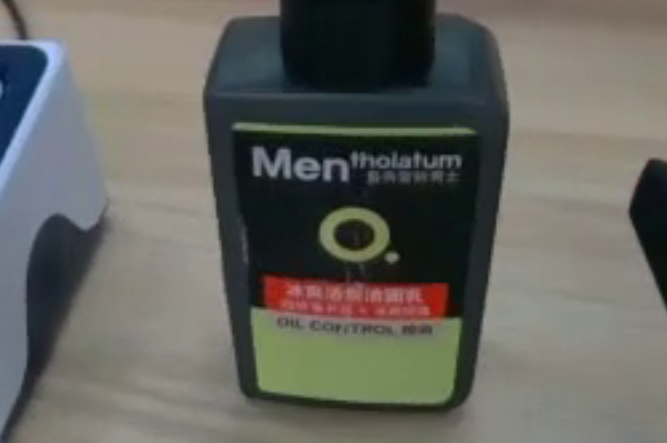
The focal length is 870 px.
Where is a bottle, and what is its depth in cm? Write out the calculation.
Position in the image: (356, 86)
Edge pixels: (207, 120), (505, 146)
Size in pixels = sqrt((505 - 207)^2 + (146 - 120)^2) = 299 px
Physical size ≈ 6.0 cm
Depth = focal length * physical size / size in pixels = 870 * 6.0 / 299 = 17.5 cm
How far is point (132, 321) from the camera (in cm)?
26.2
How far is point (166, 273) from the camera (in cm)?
27.7
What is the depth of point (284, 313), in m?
0.210
